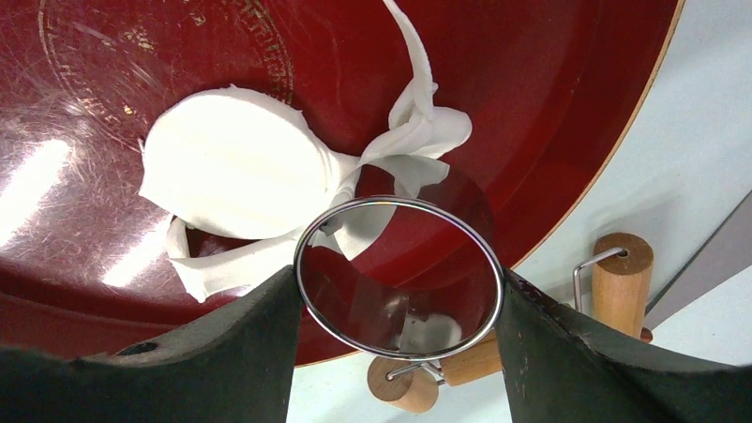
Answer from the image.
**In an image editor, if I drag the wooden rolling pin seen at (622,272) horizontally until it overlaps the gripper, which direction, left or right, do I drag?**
left

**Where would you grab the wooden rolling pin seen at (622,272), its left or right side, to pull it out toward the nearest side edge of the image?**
right

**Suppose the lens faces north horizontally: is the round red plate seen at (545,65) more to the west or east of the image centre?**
east

